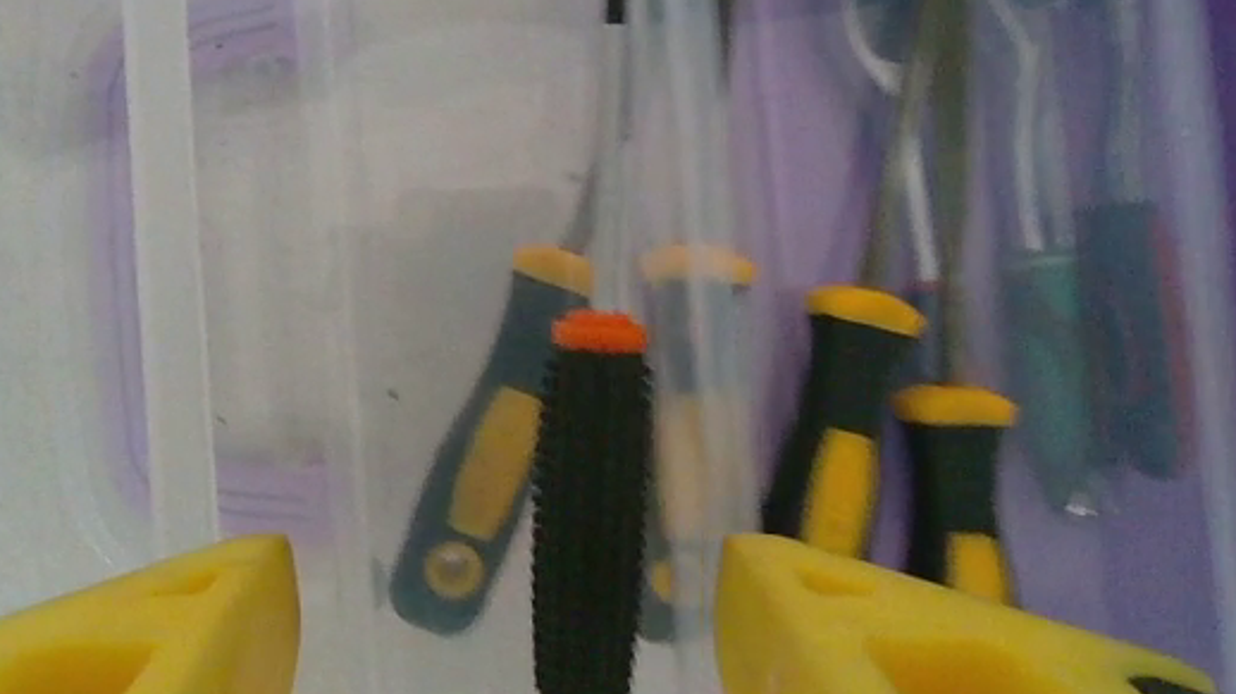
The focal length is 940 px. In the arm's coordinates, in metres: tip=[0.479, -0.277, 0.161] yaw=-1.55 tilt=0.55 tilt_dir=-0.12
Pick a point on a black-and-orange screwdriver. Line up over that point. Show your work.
Black-and-orange screwdriver: pixel (590, 540)
Spot straight below the gripper: (478, 499)
Gap right in the image ~ 0.011 m
Gap up in the image ~ 0.002 m
Image right, in the arm's axes = (cos(yaw), sin(yaw)) = (cos(-1.55), sin(-1.55)) = (0.021, -1.000)
Image up, in the arm's axes = (-sin(yaw), cos(yaw)) = (1.000, 0.021)
Move = gap right * image right + gap up * image up = 0.011 * (0.021, -1.000) + 0.002 * (1.000, 0.021) = (0.002, -0.011) m
New position = tip + move = (0.479, -0.277) + (0.002, -0.011) = (0.481, -0.288) m
Distance to move = sqrt(0.002**2 + (-0.011)**2) = 0.011 m
Lined up before moving (within 0.02 m)? 0.011 < 0.02, so yes
